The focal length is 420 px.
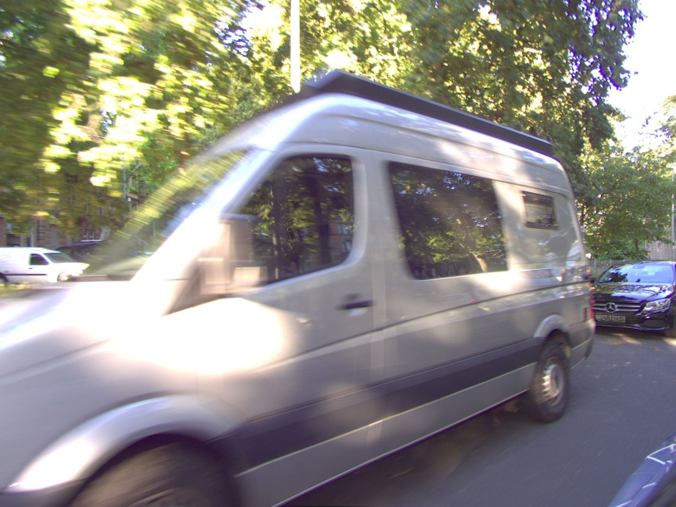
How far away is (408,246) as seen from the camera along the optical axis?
2788 mm

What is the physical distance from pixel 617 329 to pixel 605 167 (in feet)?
25.2

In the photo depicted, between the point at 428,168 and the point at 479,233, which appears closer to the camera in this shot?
the point at 428,168

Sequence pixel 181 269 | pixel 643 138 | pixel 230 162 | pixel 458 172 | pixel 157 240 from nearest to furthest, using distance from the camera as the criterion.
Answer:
pixel 181 269
pixel 157 240
pixel 230 162
pixel 458 172
pixel 643 138

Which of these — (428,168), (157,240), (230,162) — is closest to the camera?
(157,240)

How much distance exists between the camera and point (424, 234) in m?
2.94

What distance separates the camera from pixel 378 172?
271 centimetres

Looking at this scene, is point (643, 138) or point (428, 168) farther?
point (643, 138)

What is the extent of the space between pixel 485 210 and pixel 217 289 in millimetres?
2339

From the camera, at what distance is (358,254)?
2.43 meters

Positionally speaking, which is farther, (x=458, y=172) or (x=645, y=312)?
(x=645, y=312)

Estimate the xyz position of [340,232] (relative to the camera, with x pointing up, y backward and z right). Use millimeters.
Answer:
(112, -2337, 16)

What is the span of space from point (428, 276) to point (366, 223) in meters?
0.66

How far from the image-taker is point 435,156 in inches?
123

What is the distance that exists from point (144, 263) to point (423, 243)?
68.6 inches

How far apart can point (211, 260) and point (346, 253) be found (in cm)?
91

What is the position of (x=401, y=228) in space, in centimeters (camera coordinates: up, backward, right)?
(16, -284, 43)

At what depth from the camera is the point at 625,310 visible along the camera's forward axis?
8209mm

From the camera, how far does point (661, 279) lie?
8.76m

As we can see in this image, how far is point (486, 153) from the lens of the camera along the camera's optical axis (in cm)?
364

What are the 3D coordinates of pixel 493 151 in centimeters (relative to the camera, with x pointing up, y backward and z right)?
(87, -375, 137)

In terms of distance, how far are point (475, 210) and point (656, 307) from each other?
6840 mm

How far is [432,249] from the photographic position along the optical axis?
298 cm
